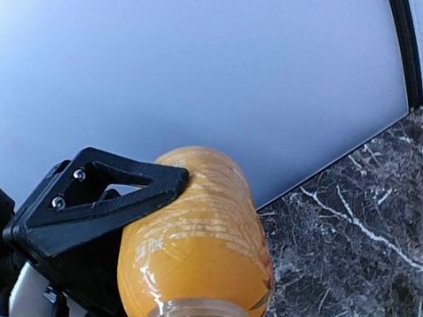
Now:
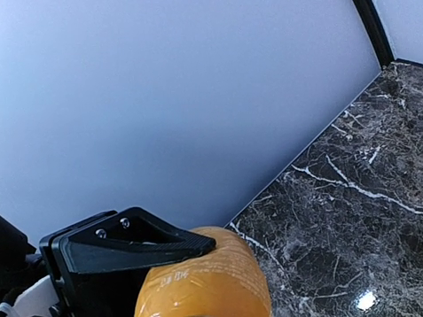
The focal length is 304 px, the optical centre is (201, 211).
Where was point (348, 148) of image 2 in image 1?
[360, 183]
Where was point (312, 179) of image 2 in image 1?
[318, 206]
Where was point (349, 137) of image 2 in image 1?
[363, 173]
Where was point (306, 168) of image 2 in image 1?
[314, 194]
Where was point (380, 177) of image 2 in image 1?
[386, 221]
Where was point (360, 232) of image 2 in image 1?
[354, 271]
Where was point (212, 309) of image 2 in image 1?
moved
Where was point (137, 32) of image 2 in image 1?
[178, 21]
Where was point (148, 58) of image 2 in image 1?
[182, 50]
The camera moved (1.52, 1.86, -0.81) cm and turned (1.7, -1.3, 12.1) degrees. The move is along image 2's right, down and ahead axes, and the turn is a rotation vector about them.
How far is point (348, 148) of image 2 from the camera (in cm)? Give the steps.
Same point in image 1: (360, 183)
Lens distortion: too large to triangulate
Depth by eye ≈ 48.5 cm
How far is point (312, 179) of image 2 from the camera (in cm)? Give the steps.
Same point in image 1: (318, 206)
Lens distortion: too large to triangulate
Depth by eye ≈ 50.4 cm
